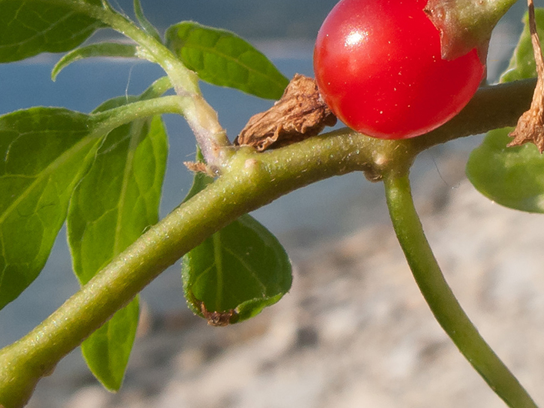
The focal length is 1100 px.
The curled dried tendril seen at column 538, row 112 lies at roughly seven centimetres from the camera.
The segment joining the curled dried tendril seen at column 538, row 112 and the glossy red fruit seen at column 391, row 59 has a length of one centimetre.
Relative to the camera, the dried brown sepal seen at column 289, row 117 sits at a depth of seven centimetres.
